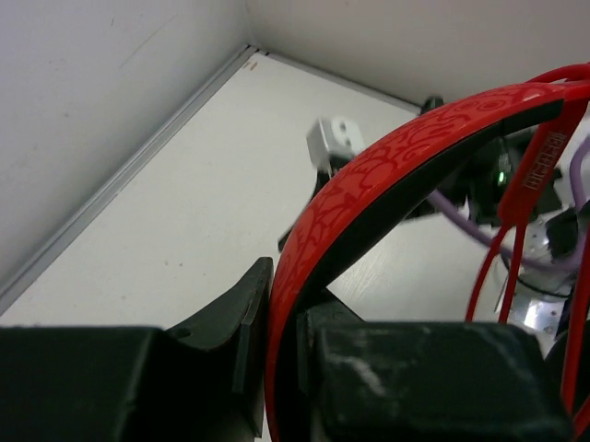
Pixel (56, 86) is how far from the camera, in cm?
About 58.7 cm
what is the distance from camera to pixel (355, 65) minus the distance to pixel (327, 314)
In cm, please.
About 76.5 cm
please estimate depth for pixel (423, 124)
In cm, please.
About 9.2 cm
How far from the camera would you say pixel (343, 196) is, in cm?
About 8.8 cm
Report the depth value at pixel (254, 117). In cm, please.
About 78.4 cm
